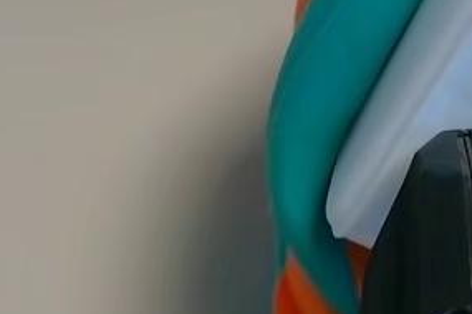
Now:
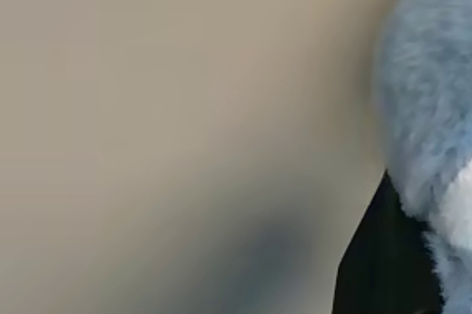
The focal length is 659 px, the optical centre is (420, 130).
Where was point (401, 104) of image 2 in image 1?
moved
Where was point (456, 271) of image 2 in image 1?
moved
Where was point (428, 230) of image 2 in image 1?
moved
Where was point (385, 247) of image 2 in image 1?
on the gripper
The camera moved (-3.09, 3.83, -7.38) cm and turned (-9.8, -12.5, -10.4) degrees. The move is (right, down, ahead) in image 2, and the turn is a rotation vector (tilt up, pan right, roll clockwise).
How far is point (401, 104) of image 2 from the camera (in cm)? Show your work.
Match in image 1: it moved, so can't triangulate
Depth ≈ 8.8 cm
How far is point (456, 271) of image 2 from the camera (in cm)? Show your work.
Match in image 1: it moved, so can't triangulate
Depth ≈ 7.9 cm
